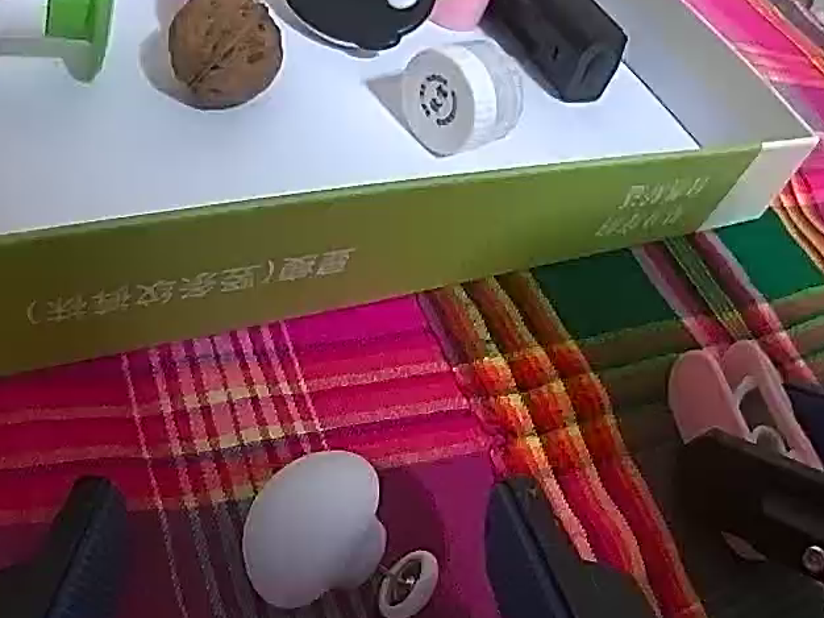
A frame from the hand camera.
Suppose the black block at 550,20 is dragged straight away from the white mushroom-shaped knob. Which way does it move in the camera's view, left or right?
right
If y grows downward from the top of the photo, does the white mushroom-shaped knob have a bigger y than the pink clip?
yes
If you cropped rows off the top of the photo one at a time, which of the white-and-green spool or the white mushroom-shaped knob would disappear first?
the white-and-green spool
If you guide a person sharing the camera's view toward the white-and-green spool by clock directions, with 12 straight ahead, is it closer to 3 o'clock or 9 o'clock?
9 o'clock
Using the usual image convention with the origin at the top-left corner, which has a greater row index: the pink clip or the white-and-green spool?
the pink clip
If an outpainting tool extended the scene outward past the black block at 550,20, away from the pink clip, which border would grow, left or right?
left
